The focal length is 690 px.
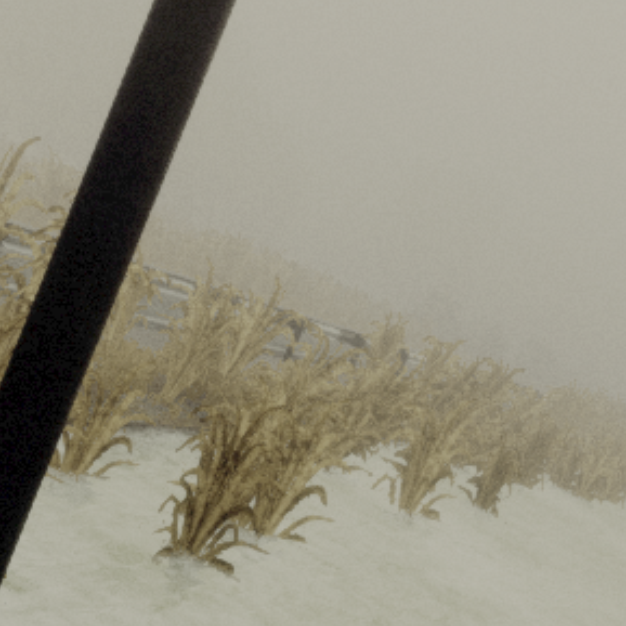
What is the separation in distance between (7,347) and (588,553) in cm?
974

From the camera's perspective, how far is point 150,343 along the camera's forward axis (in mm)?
10827

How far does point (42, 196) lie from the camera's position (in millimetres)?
20803

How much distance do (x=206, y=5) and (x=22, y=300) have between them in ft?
12.1

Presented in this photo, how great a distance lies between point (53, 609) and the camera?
4.73 m

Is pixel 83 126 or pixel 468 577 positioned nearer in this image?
pixel 468 577

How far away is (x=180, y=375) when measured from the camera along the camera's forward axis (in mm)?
8213

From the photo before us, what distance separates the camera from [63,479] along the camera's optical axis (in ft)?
19.2

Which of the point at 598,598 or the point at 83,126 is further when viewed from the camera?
the point at 83,126

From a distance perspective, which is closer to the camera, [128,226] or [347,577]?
[128,226]

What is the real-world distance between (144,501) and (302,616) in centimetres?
201

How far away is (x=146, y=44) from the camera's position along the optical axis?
302 centimetres

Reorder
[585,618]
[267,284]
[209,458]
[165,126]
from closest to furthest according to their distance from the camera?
[165,126] → [209,458] → [585,618] → [267,284]

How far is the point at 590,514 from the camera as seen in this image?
48.7 ft

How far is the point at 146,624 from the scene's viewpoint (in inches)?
193

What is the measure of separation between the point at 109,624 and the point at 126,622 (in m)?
0.13

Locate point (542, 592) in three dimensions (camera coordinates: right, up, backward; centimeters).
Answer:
(306, -376, -855)

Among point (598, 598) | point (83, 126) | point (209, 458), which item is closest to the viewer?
point (209, 458)

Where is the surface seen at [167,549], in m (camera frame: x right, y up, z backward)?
(-0.97, -1.69, -5.04)
